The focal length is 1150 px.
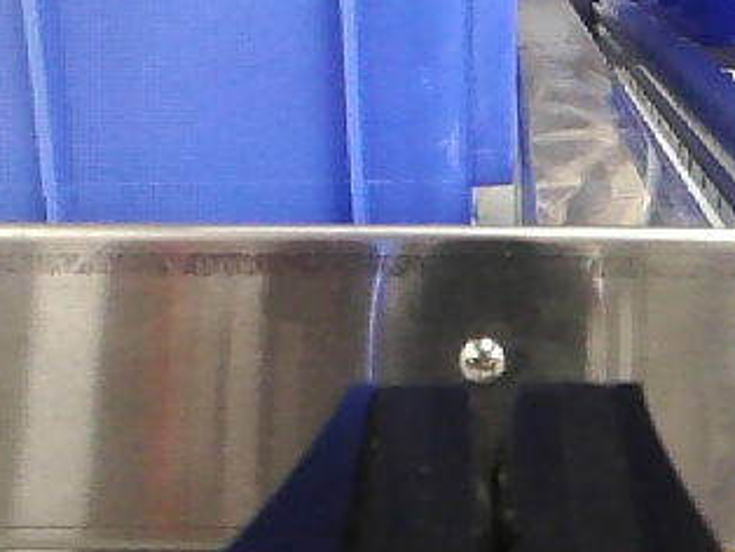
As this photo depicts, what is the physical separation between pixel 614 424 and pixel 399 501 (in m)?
0.021

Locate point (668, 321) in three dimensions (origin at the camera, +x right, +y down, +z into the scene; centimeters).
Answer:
(6.3, 1.0, 24.1)

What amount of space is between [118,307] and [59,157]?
0.124 feet

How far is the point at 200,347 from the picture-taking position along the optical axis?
0.263m

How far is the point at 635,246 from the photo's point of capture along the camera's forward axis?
0.731ft

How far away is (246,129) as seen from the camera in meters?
0.246

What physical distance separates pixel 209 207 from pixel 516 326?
0.235 feet

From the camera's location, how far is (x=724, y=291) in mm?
232

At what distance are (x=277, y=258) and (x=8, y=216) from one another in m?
0.057

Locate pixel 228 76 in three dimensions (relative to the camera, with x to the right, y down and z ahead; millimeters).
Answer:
(-29, -42, 244)

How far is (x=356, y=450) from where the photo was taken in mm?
103

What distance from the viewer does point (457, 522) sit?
3.76 inches

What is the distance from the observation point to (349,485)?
98mm

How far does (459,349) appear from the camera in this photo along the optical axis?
25.9cm

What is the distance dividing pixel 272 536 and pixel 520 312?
17.0 centimetres

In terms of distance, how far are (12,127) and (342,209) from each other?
0.071m

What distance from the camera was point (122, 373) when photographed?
0.265 m

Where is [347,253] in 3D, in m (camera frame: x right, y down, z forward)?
(-0.004, -0.005, 0.245)
